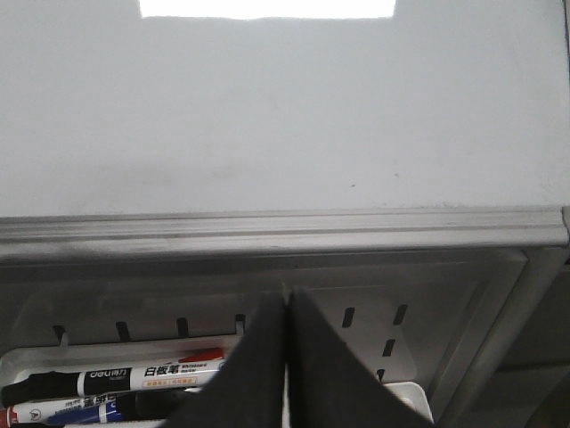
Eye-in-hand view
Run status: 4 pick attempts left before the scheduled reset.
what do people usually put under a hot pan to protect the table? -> A trivet or heat mat
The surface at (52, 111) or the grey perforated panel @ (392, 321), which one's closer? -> Of the grey perforated panel @ (392, 321) and the surface at (52, 111), the one in front from the camera's view is the surface at (52, 111).
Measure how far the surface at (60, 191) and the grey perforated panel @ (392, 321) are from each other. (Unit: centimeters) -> The direct distance between the surface at (60, 191) and the grey perforated panel @ (392, 321) works out to 23.3 centimeters.
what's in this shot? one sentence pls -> A white board-like panel with a metallic edge sits above a grey slotted surface, with some markers in a pale tray at the lower left and a dark blurry gripper part at the bottom.
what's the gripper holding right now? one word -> Nothing
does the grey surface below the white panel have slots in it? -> Yes, there's a row of narrow slots along it.
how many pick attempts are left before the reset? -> There are 4 pick attempts left.
